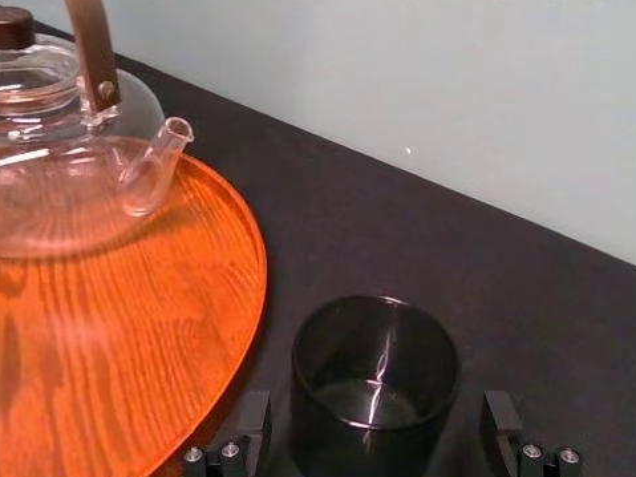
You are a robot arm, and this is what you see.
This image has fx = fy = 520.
Q: Could you check if point 60,157 is closer to the camera than 70 cm? Yes or no?
A: Yes.
Q: Distance to point 425,237 exceeds distance to point 48,453 by how much? In centimetres, please.
A: 13.9 cm.
Q: Depth reading at point 454,206? In centimetres, please.
A: 39.9 cm.
Q: Depth estimate for point 608,193, please. In centimetres, please.
A: 34.9 cm.
